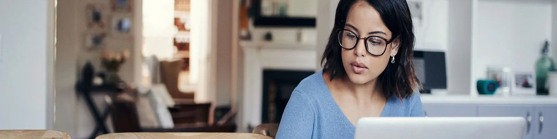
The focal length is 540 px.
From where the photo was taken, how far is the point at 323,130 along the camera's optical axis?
4.59ft

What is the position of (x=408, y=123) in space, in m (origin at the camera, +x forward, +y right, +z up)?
(1.07, 0.26, -0.11)

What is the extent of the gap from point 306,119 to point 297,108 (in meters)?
0.04

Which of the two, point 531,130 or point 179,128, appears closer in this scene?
point 531,130

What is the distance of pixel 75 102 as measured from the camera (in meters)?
6.27

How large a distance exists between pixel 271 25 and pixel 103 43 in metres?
2.13

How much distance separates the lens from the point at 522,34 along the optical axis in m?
3.54

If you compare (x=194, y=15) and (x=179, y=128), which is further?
(x=194, y=15)

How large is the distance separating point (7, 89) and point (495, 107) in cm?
243

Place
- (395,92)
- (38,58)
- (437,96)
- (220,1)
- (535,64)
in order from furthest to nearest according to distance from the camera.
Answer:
(220,1)
(535,64)
(437,96)
(38,58)
(395,92)

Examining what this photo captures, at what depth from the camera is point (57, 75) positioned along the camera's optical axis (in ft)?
19.8

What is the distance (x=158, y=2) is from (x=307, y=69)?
332 centimetres

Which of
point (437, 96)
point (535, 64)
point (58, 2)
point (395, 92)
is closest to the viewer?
point (395, 92)

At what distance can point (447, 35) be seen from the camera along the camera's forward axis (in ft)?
11.1

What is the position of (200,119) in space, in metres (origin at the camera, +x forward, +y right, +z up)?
(5.62, -0.81, -0.52)

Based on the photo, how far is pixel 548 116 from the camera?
3.03m

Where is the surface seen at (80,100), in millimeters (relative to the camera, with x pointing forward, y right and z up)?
(6355, -2331, -367)

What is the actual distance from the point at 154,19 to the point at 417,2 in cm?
562

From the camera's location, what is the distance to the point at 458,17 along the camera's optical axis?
3.26 m

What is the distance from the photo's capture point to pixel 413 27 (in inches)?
59.6

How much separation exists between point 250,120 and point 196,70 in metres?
2.32

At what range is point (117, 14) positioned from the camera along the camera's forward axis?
661cm

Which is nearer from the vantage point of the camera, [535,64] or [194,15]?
[535,64]
